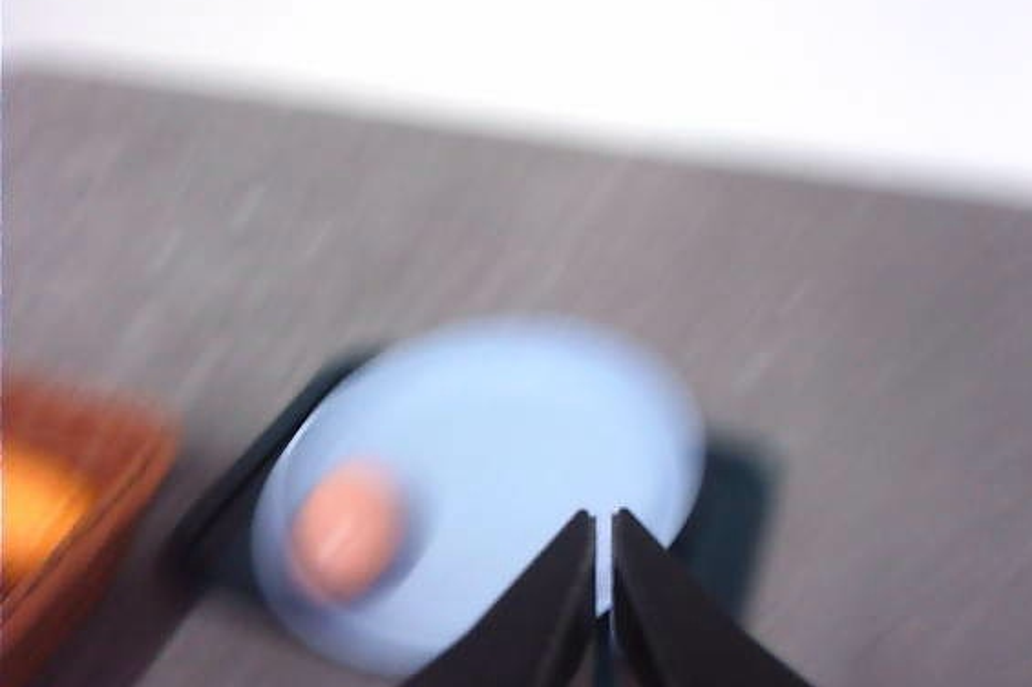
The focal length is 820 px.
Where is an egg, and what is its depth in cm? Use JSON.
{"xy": [347, 534], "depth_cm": 35.1}
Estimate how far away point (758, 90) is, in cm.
68.2
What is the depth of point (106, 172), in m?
0.701
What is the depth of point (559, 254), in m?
0.609
